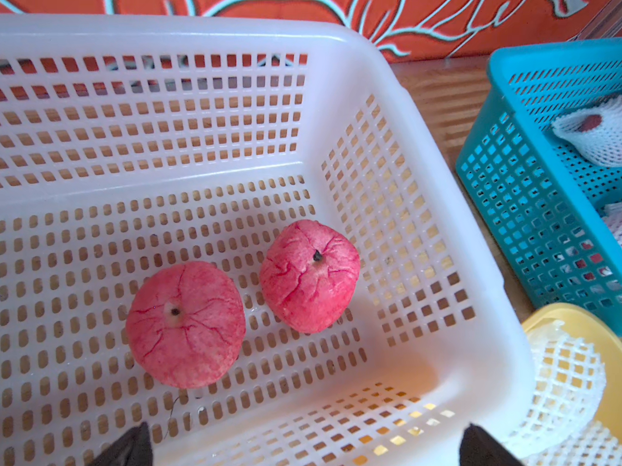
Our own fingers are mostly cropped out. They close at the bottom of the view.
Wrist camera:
Question: What is the current distance between the fingertips and the bare pinkish-red apple located at (185,324)?
Answer: I estimate 97 mm.

Question: Given the gripper's current pointing direction, how far ahead of the fingertips is the white basket located at (31,197)?
Answer: Looks like 163 mm.

Question: Distance the end effector must still advance to draw even with the teal basket located at (539,193)?
Answer: That'd be 197 mm.

Question: If I want the fingers aimed exactly at the white basket located at (31,197), how do I shift them without going forward?
Answer: About 202 mm left and 27 mm up.

Question: Give me the side offset to the teal basket located at (539,193), measured from the fingertips.
Answer: From here, 197 mm right.

Question: How far is the teal basket located at (539,193) from the tool's pointing line, up or down, in the wrist camera image?
Answer: Shift 21 mm up to line up.

